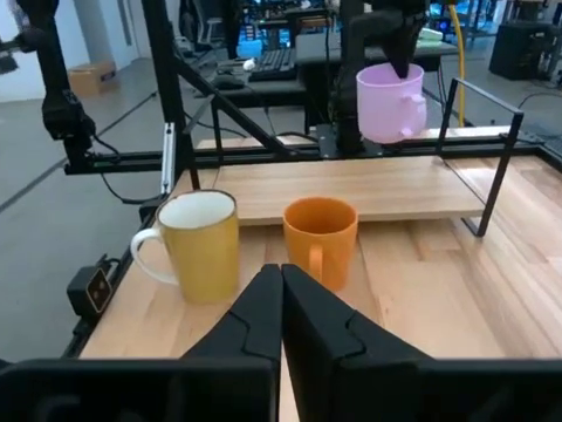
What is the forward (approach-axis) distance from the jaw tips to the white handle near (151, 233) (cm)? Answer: Roughly 30.6 cm.
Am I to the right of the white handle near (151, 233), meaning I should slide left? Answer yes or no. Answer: Yes.
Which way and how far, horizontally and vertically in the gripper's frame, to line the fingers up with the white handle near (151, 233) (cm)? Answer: Left 12.2 cm, down 11.9 cm.
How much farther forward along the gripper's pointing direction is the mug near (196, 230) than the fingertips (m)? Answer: Roughly 0.286 m.
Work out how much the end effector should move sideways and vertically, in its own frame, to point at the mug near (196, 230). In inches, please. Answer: Left 2.7 in, down 4.2 in.
